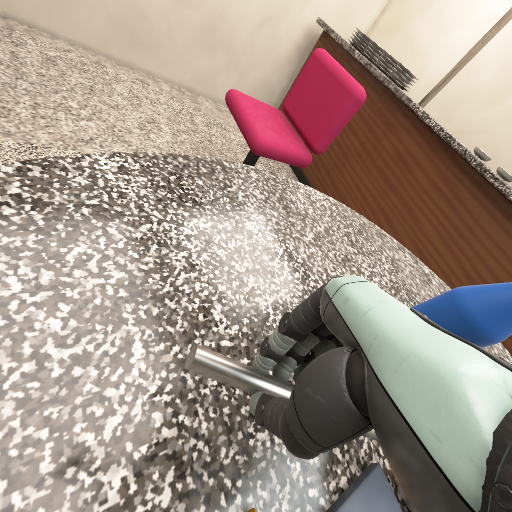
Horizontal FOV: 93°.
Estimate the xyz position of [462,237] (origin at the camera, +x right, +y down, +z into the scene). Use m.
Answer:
(1.200, -0.108, 1.400)

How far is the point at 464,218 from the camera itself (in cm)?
139.1

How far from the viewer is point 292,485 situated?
0.203m

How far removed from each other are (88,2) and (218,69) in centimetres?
97.6

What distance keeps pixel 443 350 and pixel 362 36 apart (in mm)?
2544

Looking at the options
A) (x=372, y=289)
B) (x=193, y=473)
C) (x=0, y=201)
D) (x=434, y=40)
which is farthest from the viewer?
(x=434, y=40)

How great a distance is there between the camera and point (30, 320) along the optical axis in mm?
177

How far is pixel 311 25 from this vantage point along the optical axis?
2.168m

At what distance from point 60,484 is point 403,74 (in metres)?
2.275

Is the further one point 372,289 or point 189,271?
point 189,271

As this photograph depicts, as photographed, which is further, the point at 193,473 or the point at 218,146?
the point at 218,146

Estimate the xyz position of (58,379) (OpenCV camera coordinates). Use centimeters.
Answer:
(-13.7, 8.6, 16.7)

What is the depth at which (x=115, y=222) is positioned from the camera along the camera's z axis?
25.8 cm

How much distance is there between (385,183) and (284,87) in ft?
5.376

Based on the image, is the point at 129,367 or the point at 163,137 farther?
the point at 163,137

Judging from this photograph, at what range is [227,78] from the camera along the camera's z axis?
2.289 metres

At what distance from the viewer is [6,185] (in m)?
0.223

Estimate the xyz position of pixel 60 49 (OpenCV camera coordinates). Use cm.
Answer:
(-132.3, -139.7, 163.1)

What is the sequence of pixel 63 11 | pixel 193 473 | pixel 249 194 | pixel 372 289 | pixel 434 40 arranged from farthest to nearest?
pixel 434 40, pixel 63 11, pixel 249 194, pixel 193 473, pixel 372 289

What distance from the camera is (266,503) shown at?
0.187 meters

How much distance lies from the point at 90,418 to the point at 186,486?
82mm

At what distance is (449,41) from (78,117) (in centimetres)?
270.9

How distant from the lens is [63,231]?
8.86 inches
